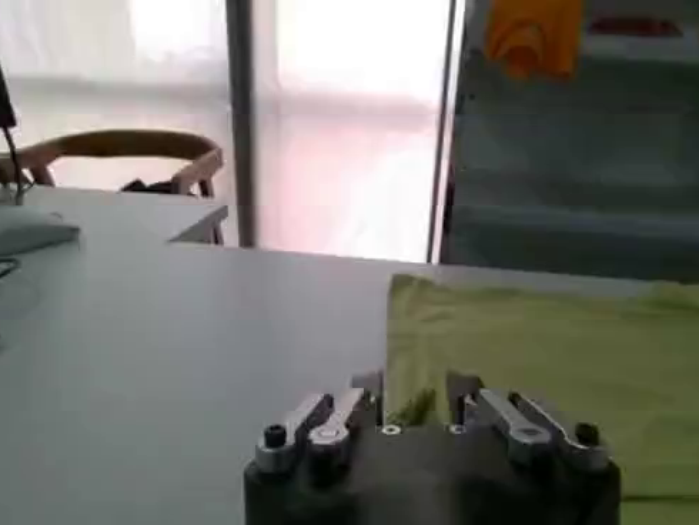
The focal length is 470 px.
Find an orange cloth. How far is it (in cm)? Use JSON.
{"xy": [534, 26], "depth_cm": 91.8}
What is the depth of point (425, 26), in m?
1.46
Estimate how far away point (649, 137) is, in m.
1.34
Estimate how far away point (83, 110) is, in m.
1.72
